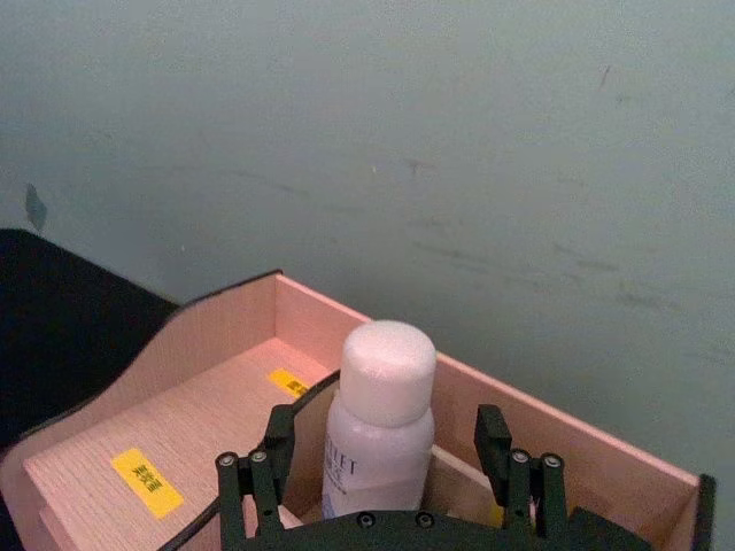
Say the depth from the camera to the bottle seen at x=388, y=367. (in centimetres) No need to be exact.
16 centimetres.
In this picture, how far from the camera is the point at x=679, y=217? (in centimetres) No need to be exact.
25 centimetres.
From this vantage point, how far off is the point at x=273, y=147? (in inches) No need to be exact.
15 inches.
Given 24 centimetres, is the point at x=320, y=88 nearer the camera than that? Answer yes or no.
No.
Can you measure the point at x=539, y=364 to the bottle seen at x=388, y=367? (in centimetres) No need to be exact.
21 centimetres.
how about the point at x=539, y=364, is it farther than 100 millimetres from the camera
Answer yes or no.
Yes.
